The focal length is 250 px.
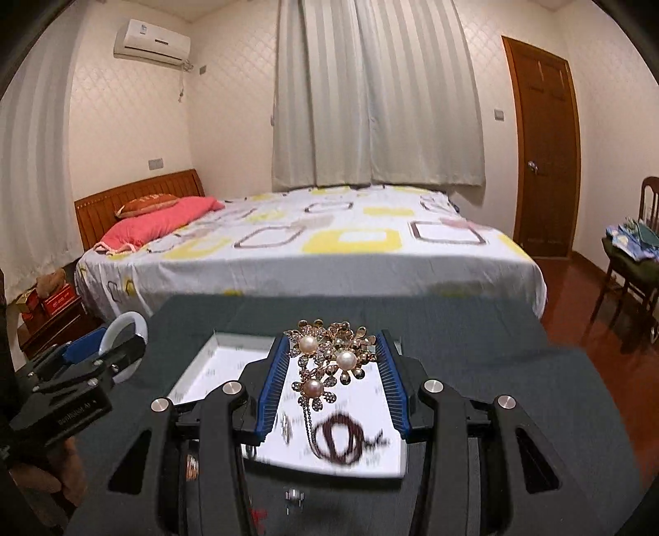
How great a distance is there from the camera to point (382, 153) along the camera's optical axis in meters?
1.676

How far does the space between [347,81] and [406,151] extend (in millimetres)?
708

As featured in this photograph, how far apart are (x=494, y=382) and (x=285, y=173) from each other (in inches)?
77.37

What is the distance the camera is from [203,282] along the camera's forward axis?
2.257 ft

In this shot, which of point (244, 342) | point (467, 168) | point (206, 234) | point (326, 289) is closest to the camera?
point (244, 342)

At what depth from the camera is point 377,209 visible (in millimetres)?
1053

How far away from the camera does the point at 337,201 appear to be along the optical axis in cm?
134.9

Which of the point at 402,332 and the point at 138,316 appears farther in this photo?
the point at 402,332

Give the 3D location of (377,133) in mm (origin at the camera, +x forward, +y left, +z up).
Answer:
(1630, -328, 1052)

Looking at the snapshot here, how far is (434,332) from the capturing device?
428 millimetres

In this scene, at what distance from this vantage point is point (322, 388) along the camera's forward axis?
0.112m

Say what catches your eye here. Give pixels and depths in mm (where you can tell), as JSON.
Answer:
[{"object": "gold brooch", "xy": [329, 356], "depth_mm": 120}, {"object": "dark bead bracelet", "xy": [340, 438]}]

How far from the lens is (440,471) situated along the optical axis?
0.043 m

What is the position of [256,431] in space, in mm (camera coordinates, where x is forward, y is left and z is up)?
(62, 22, -46)

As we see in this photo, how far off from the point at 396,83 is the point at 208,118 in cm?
166.9

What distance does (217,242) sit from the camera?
855mm

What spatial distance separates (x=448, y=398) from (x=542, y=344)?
0.435 m

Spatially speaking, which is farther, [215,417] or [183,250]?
[183,250]
